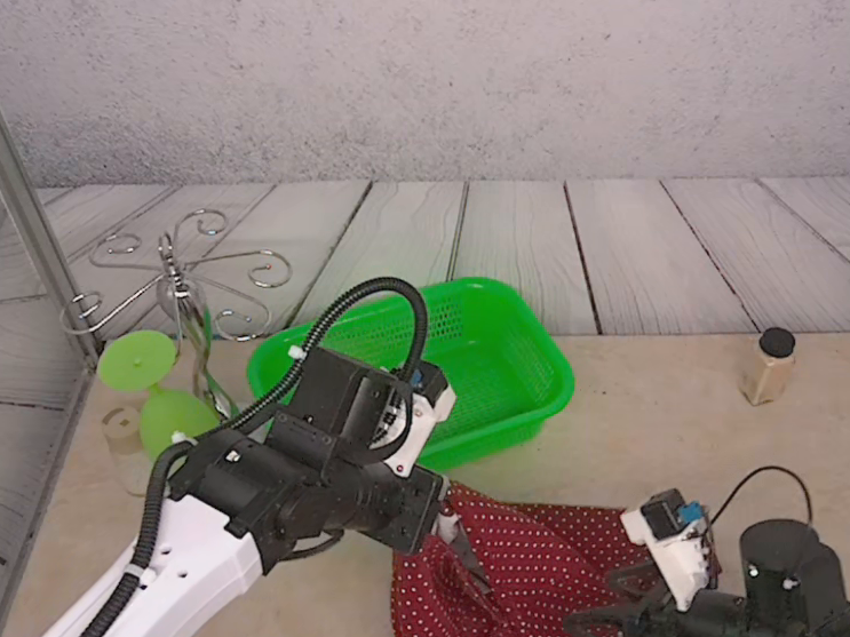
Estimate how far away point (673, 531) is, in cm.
69.3
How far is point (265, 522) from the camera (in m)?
0.511
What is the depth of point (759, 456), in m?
1.101
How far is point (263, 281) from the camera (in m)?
0.922
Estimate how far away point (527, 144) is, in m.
1.046
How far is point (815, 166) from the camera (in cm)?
106.7
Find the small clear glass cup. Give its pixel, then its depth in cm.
(122, 434), 99.9 cm
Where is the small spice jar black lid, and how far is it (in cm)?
(763, 384), 112.4 cm
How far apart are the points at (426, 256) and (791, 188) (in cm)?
47.6
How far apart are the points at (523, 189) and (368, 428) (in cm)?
58.8
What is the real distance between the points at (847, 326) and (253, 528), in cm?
104.9
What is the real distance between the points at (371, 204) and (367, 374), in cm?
57.0
